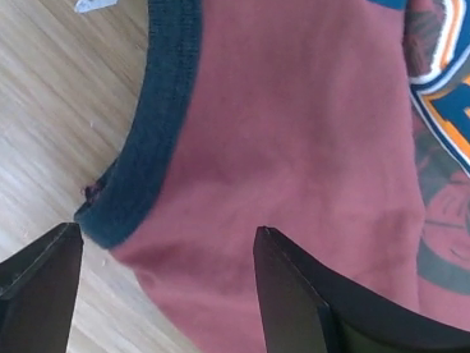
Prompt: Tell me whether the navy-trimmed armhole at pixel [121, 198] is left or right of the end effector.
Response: Left

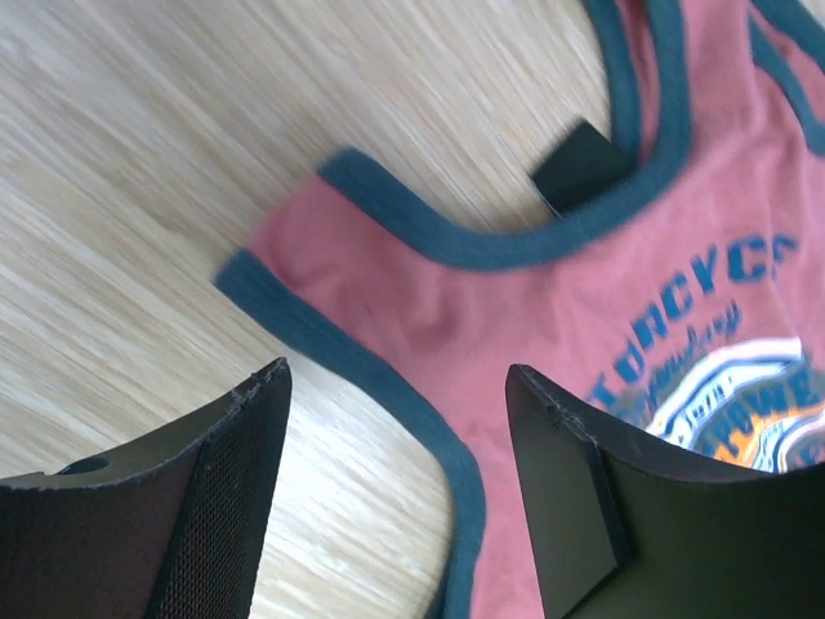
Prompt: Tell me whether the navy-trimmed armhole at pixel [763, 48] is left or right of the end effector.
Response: Right

